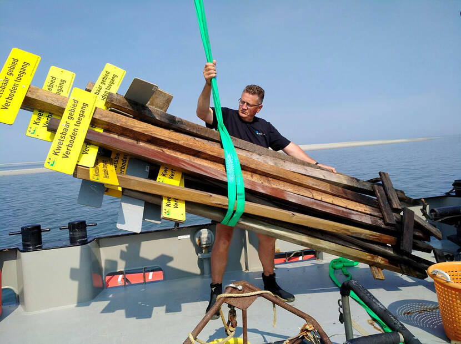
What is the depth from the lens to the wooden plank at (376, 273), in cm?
371.9
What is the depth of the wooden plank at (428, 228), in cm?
377.3
